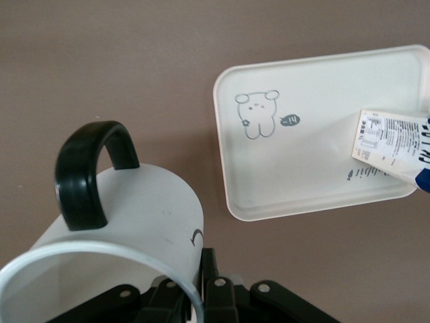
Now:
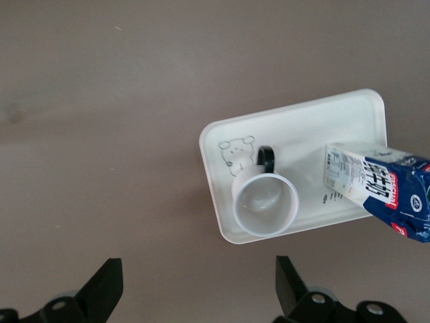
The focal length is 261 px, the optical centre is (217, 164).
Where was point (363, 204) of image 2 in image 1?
[415, 178]
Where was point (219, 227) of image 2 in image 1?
[226, 199]
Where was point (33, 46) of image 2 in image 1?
out of view
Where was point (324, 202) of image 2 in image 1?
[348, 178]
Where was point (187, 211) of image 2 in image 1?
[189, 178]
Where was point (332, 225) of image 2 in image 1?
[353, 205]
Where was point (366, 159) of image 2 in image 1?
[429, 121]
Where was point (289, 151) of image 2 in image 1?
[317, 114]
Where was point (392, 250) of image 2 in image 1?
[413, 238]
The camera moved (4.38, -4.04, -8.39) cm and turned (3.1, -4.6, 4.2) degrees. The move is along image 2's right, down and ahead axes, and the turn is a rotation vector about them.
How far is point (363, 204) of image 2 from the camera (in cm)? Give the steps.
Same point in image 1: (415, 178)
Lens distortion: small
Corrected for the turn = (415, 178) rotated by (-3.1, 4.6, -4.2) degrees = (452, 177)
Shift in x = 452 − 363 = 89 px
Pixels from centre = 452 − 217 = 235 px
Depth = (focal length × move right − pixels from centre × move ahead) ÷ shift = (261 × 4.38 − 235 × (-8.39)) ÷ 89 = (1143.18 − (-1971.65)) ÷ 89 = 3114.83 ÷ 89 = 35.0 cm
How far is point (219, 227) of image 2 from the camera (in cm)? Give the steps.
Same point in image 1: (226, 199)
Lens distortion: small
Corrected for the turn = (226, 199) rotated by (-3.1, 4.6, -4.2) degrees = (250, 212)
Shift in x = 250 − 219 = 31 px
Pixels from centre = 250 − 217 = 33 px
Depth = (focal length × move right − pixels from centre × move ahead) ÷ shift = (261 × 4.38 − 33 × (-8.39)) ÷ 31 = (1143.18 − (-276.87)) ÷ 31 = 1420.05 ÷ 31 = 45.8 cm
